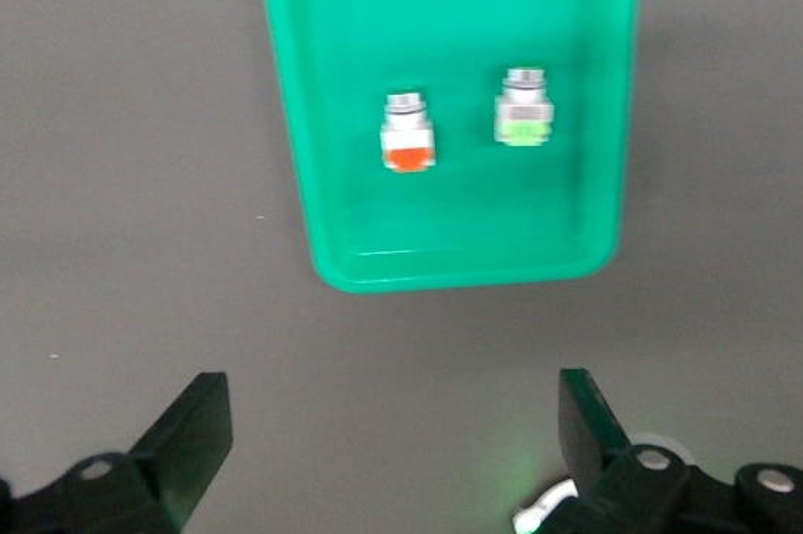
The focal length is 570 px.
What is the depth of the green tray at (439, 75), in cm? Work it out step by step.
True size ~ 26.5 cm
Endpoints: (281, 87), (631, 61)
Size in pixels = sqrt((631 - 281)**2 + (87 - 61)**2) = 351 px
Depth = focal length * true size / size in pixels = 570 * 26.5 / 351 = 43.0 cm
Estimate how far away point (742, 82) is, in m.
0.466
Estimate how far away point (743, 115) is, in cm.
47.8
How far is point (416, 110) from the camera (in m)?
0.443
